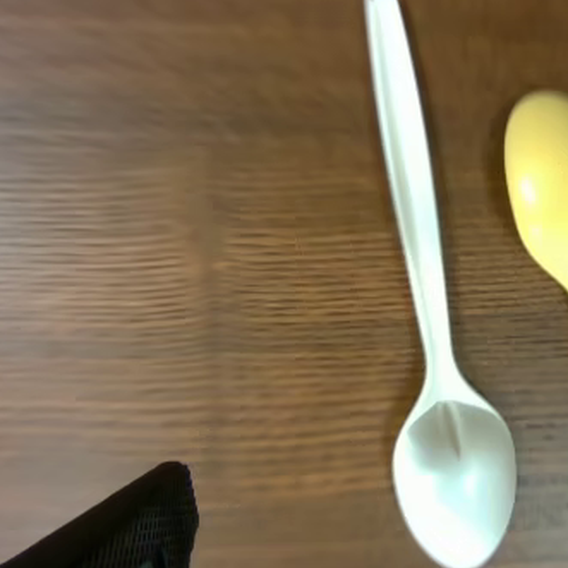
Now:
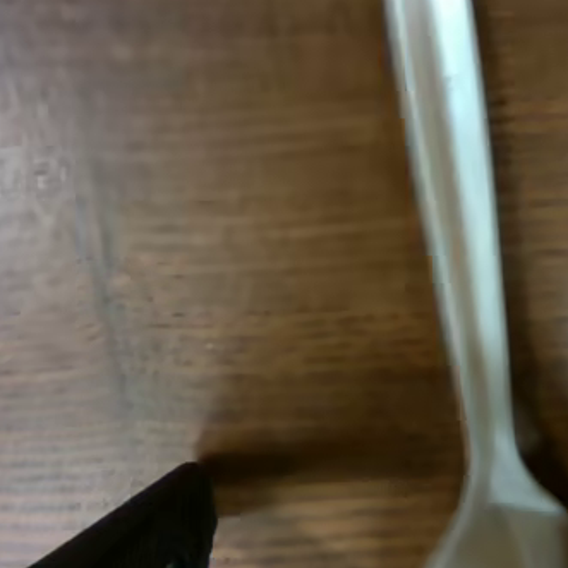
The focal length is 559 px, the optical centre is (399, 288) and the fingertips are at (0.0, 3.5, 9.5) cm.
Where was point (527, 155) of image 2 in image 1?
[454, 200]
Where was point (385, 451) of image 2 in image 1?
[372, 371]
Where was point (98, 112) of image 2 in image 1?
[217, 170]
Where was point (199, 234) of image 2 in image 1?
[270, 238]
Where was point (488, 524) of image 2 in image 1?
[436, 410]
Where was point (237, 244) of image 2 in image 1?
[291, 244]
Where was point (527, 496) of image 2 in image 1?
[459, 394]
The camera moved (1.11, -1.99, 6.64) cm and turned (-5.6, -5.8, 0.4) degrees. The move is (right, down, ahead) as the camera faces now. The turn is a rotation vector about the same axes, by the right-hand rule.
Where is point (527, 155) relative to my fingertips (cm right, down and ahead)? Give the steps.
Match in image 1: (454, 200)
Lens distortion: small, but the point shifts too little to triangulate reliably
Depth ≈ 8.4 cm
Right of the camera = (x − centre x) × depth / focal length = (527 − 399) × 8.4 / 559 = 1.9 cm
Down from the camera = (y − centre y) × depth / focal length = (155 − 288) × 8.4 / 559 = -2.0 cm
From the fingertips = (right, down, depth) − fingertips = (1.9, -2.0, 8.4) − (0.0, 3.5, 9.5) = (1.9, -5.5, -1.1) cm
Between the fingers? no
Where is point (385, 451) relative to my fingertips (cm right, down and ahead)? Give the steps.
Match in image 1: (372, 371)
Lens distortion: small
Without the rotation = (372, 371) rotated by (5.6, 5.8, -0.4) degrees = (429, 316)
Disparity in y = 316 − 451 = -135 px
Pixels from centre = 316 − 288 = 28 px
Depth = (focal length × move down − pixels from centre × move ahead) / disparity = (559 × (-1.99) − 28 × 6.64) / (-135) = (-1112.41 − 185.92) / (-135) = -1298.33 / (-135) = 9.6 cm
Right of the camera = (x − centre x) × depth / focal length = (385 − 399) × 9.6 / 559 = -0.2 cm
Down from the camera = (y − centre y) × depth / focal length = (451 − 288) × 9.6 / 559 = 2.8 cm
From the fingertips = (right, down, depth) − fingertips = (-0.2, 2.8, 9.6) − (0.0, 3.5, 9.5) = (-0.2, -0.7, 0.1) cm
Between the fingers? yes
